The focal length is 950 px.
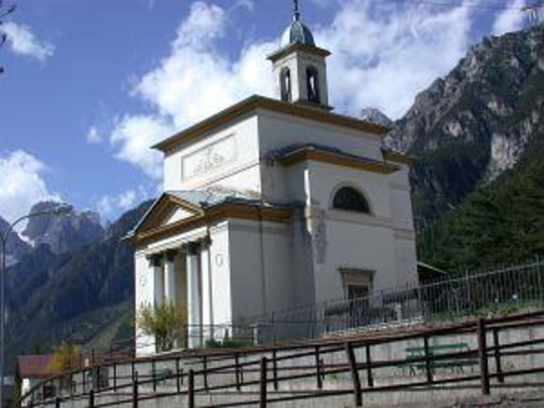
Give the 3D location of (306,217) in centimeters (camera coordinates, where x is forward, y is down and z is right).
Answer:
(4297, 60, 157)

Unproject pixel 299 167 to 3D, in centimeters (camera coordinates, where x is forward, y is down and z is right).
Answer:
(4400, -169, 127)

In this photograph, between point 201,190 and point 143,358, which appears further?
point 201,190

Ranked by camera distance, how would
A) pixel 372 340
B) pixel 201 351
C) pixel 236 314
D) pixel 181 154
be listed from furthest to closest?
pixel 181 154
pixel 236 314
pixel 201 351
pixel 372 340

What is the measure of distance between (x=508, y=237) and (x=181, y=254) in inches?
1488

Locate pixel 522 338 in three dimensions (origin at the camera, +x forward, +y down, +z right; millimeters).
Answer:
(21736, 3088, 5729)

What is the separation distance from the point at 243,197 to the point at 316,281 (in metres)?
5.08

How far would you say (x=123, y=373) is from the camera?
115 ft

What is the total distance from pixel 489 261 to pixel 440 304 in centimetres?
4374

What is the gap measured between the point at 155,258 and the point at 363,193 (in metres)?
10.6

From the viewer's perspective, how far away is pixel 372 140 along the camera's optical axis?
49282mm

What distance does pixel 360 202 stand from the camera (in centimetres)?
4578

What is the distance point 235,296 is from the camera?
4122 cm

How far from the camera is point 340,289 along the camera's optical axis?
43001 mm

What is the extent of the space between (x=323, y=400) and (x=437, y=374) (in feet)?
9.54

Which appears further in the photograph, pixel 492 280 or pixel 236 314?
pixel 236 314

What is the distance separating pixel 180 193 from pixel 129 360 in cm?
1744

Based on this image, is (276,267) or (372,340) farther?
(276,267)

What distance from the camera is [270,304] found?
42437mm

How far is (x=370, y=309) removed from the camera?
36.6 meters

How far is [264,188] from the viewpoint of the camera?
144 feet

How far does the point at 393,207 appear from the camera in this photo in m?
50.0

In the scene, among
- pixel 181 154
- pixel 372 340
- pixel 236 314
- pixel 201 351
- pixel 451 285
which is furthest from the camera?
pixel 181 154
